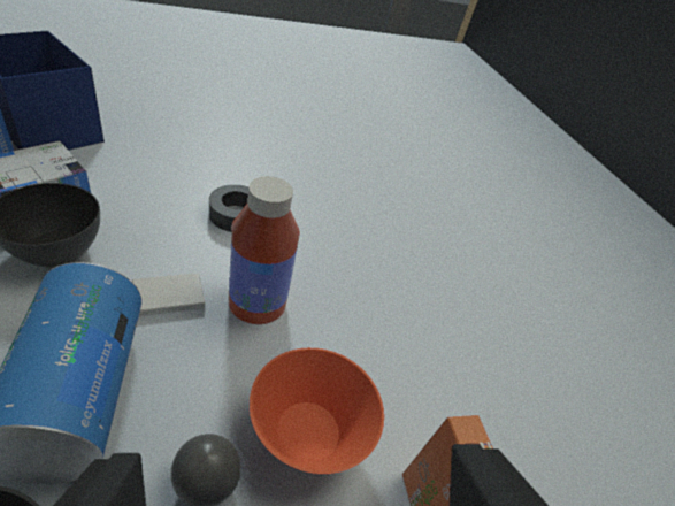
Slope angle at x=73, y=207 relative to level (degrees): 66 deg
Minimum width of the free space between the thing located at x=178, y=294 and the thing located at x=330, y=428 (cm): 10 centimeters
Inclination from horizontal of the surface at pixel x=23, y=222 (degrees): 60 deg
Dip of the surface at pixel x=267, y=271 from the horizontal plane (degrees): 90 deg
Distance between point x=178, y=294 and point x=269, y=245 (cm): 10 centimeters
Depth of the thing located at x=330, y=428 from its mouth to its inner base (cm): 4 centimeters
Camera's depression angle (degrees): 40 deg
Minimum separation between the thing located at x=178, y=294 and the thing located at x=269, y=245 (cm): 2 centimeters
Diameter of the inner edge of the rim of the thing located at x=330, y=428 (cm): 8 centimeters
